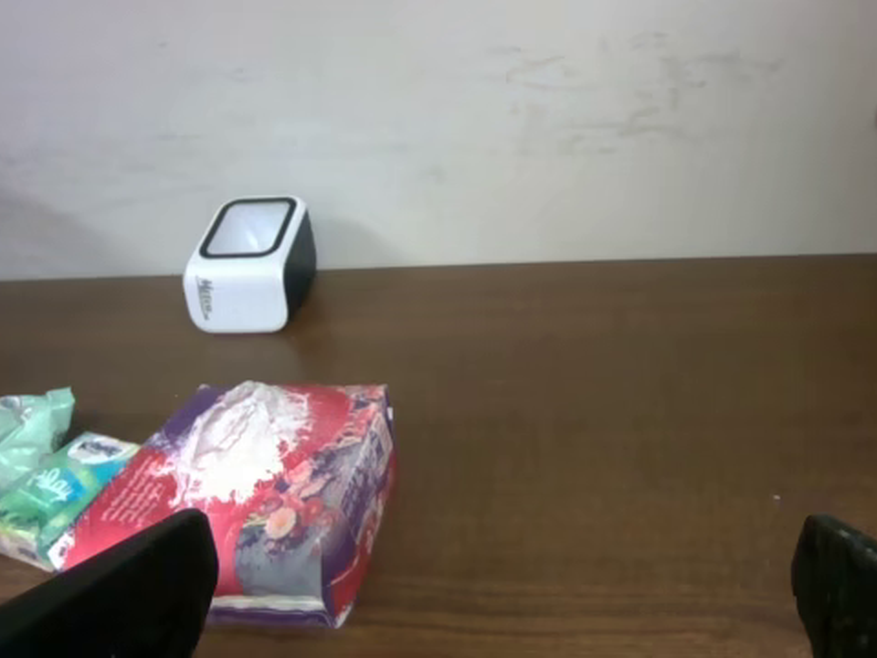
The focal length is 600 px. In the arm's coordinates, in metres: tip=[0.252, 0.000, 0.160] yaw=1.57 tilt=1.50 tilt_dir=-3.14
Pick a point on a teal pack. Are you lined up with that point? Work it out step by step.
Teal pack: at (21, 521)
Going straight down, the gripper lands: below the image
Error right in the image: about -0.255 m
Error up in the image: about 0.147 m
Image right, in the arm's axes = (cos(yaw), sin(yaw)) = (cos(1.57), sin(1.57)) = (0.001, 1.000)
Image up, in the arm's axes = (-sin(yaw), cos(yaw)) = (-1.000, 0.001)
Move = error right * image right + error up * image up = -0.255 * (0.001, 1.000) + 0.147 * (-1.000, 0.001) = (-0.147, -0.255) m
Goal = tip + move = (0.252, 0.000) + (-0.147, -0.255) = (0.105, -0.255) m
Distance to move = sqrt((-0.147)^2 + (-0.255)^2) = 0.294 m
Lined up (within 0.02 m)? 0.294 >= 0.02, so no
